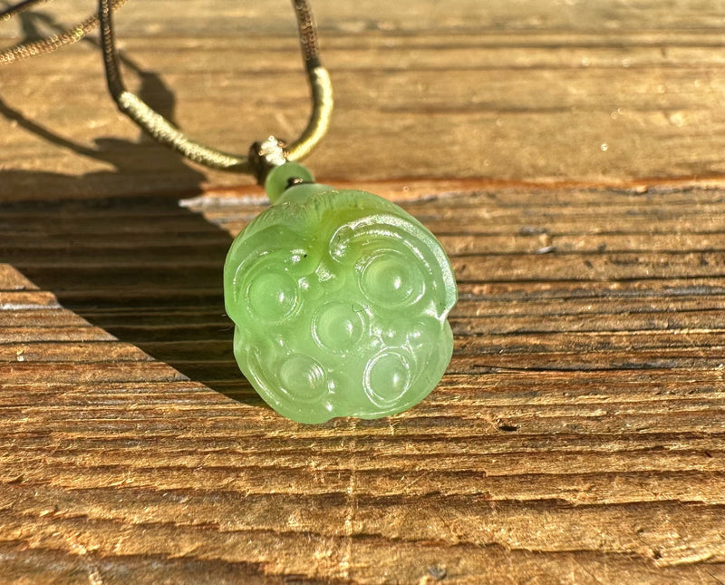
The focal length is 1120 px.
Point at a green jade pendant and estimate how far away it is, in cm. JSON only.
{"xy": [338, 302], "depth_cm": 9.5}
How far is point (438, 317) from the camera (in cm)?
9.7
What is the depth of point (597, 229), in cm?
11.5
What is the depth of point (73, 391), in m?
0.10
